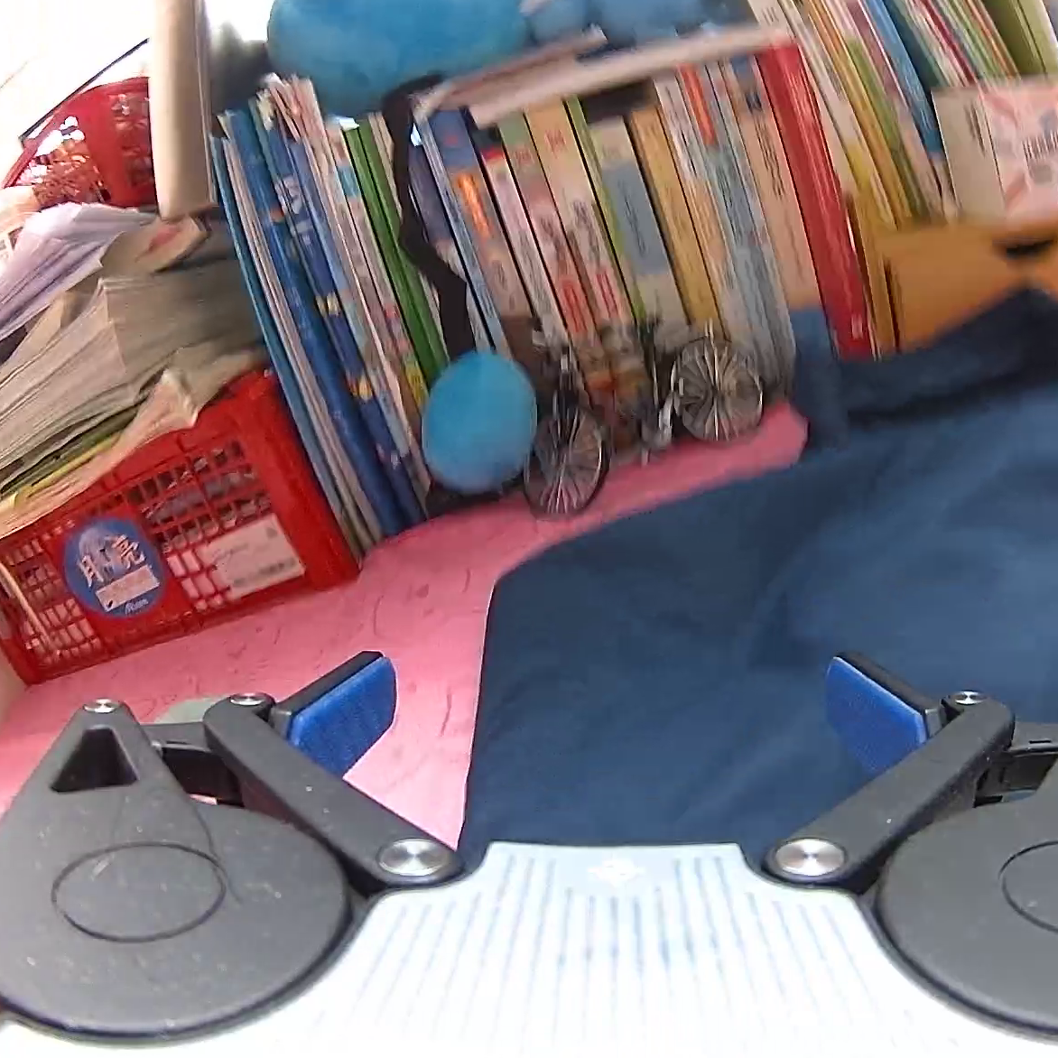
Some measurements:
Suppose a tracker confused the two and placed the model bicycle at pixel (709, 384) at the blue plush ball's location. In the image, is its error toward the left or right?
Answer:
Left.
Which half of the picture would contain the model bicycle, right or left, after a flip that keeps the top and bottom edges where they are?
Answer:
Left.
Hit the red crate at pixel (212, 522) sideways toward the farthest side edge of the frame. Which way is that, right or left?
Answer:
Right.
